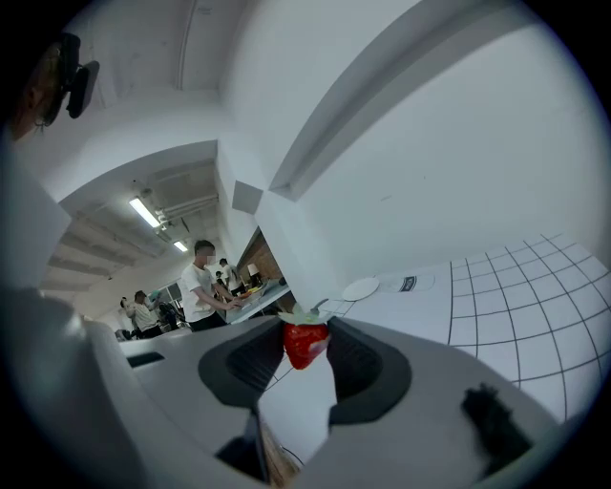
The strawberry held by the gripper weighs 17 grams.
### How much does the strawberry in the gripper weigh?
17 grams

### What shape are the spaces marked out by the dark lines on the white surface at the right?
They are squares, forming a grid.

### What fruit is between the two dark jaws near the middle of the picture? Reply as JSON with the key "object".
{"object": "strawberry"}

### How distant is the spot at pixel (362, 289) from the red strawberry at pixel (305, 345)? (in inches) No need to be exact.
19

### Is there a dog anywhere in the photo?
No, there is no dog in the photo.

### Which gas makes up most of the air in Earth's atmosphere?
Nitrogen

### From the camera's point of view, which is nearer: the surface at (281, 150) or the surface at (400, 175)?
surface at (400, 175)

### Range to the spot at pixel (362, 289)? (in inches) No need to be exact.
20

